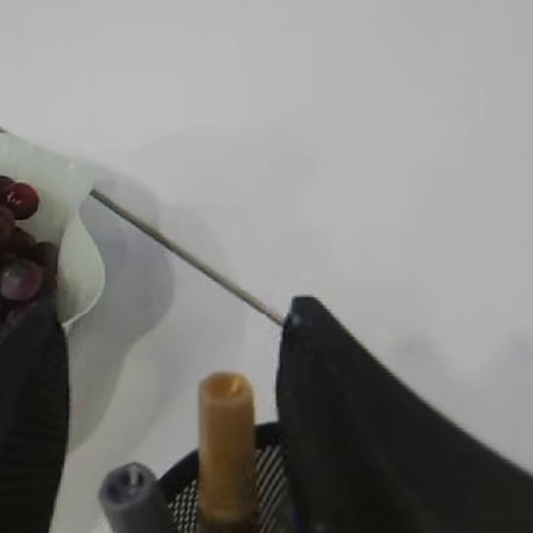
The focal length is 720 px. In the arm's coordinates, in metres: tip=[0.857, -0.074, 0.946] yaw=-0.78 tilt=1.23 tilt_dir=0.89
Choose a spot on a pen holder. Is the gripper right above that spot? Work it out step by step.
Pen holder: at (180, 482)
Spot straight below the gripper: (231, 453)
Error right in the picture ≈ -0.016 m
Error up in the picture ≈ 0.003 m
Picture right, in the arm's axes = (cos(yaw), sin(yaw)) = (cos(-0.78), sin(-0.78)) = (0.711, -0.703)
Picture up, in the arm's axes = (-sin(yaw), cos(yaw)) = (0.703, 0.711)
Move = error right · picture right + error up · picture up = -0.016 · (0.711, -0.703) + 0.003 · (0.703, 0.711) = (-0.009, 0.013) m
Target = tip + move = (0.857, -0.074) + (-0.009, 0.013) = (0.848, -0.061) m
Length of the move = √((-0.009)² + 0.013²) = 0.016 m
Lined up (within 0.02 m)? 0.016 < 0.02, so yes
